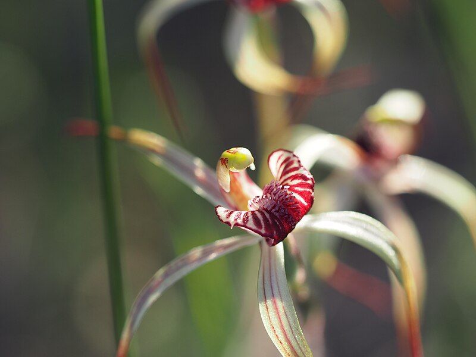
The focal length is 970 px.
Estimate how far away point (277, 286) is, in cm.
10.7
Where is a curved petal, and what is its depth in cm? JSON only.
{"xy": [178, 163], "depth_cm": 11.5}
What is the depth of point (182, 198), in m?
0.156
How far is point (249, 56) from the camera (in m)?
0.144
